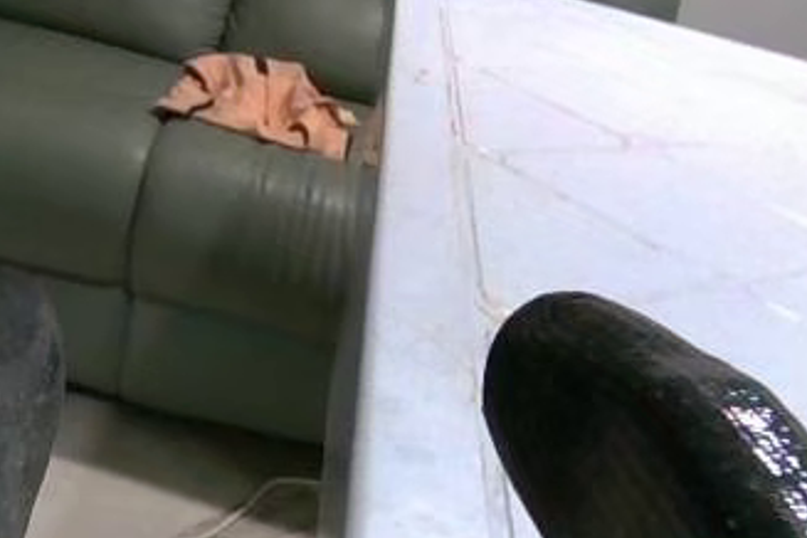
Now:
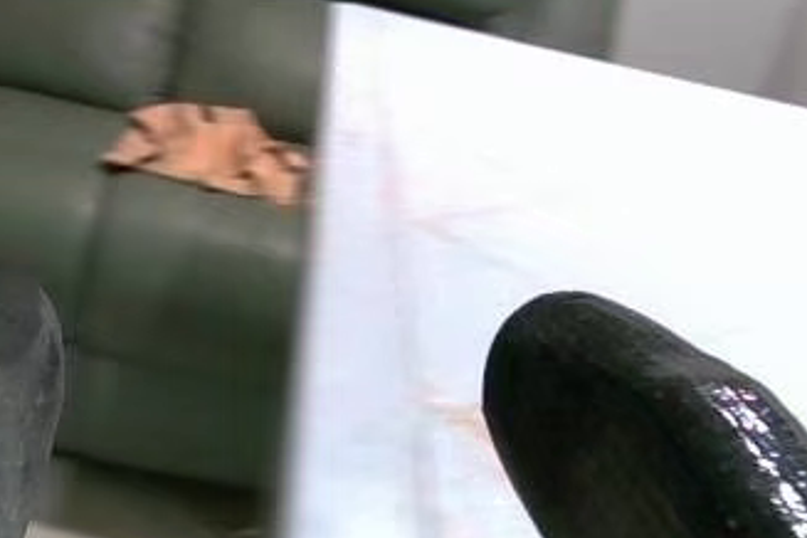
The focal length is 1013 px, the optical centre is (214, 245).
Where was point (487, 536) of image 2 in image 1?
hidden
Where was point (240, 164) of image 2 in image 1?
[292, 117]
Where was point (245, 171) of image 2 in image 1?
[297, 124]
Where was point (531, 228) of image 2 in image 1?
[595, 174]
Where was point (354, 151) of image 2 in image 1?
[419, 93]
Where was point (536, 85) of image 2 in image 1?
[601, 43]
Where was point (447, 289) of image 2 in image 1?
[512, 224]
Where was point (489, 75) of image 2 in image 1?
[554, 31]
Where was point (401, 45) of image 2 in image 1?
out of view
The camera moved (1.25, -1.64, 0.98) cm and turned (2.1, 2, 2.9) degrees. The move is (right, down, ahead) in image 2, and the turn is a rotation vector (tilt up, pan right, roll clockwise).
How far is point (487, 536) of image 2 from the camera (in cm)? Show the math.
In image 1: hidden, so can't triangulate
Estimated depth ≈ 25.3 cm
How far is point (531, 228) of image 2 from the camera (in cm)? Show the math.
In image 1: (595, 174)
Lens distortion: small
With the camera's turn undone = (595, 174) rotated by (-2.1, -2, -2.9) degrees = (551, 194)
Parallax in y = 194 − 228 = -34 px
Pixels from centre = 194 − 245 = -51 px
Depth = (focal length × move down − pixels from centre × move ahead) / parallax = (1013 × (-1.64) − (-51) × 0.98) / (-34) = (-1661.32 − (-49.98)) / (-34) = -1611.34 / (-34) = 47.4 cm
